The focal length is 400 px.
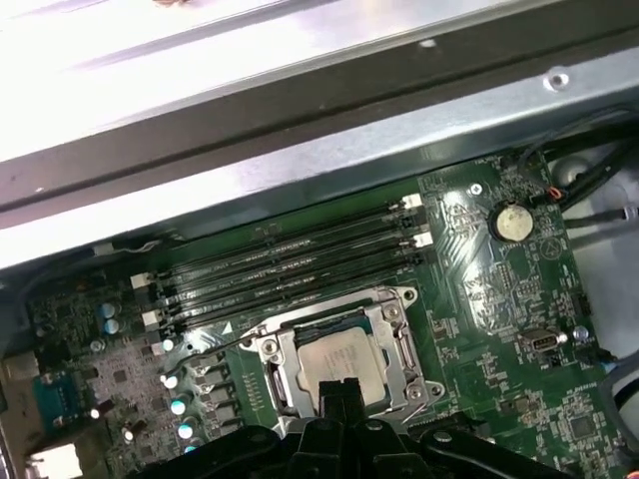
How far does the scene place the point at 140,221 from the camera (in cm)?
7.2

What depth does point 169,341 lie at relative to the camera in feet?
0.698

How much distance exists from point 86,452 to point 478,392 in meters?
0.211

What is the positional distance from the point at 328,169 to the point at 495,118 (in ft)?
0.105

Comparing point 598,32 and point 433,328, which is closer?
point 598,32

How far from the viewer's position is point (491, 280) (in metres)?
0.222

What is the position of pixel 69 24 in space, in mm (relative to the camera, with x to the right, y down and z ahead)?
(-153, -135, 241)

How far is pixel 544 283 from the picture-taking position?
22.2 centimetres

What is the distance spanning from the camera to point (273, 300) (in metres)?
0.220

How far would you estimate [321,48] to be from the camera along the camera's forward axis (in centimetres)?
24.4

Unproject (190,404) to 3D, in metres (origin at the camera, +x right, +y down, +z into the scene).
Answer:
(-0.071, 0.090, 0.220)

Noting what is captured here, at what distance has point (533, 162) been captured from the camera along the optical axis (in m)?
0.221

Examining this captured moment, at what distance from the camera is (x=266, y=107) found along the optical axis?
7.1 centimetres

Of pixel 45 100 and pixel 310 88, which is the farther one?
pixel 45 100

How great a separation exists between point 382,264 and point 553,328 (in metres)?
0.102

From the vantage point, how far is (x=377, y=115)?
0.071 m

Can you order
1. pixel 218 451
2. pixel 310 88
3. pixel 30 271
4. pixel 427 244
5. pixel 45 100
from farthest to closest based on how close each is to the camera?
pixel 45 100
pixel 427 244
pixel 30 271
pixel 218 451
pixel 310 88

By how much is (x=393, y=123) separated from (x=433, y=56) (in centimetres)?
1.4

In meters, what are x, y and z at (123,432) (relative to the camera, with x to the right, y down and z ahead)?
(-0.107, 0.104, 0.216)

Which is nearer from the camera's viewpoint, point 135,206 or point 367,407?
point 135,206

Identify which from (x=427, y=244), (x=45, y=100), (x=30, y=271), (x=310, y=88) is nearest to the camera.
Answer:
(x=310, y=88)

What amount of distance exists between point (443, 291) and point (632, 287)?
120 mm

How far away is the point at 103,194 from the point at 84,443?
18.7cm
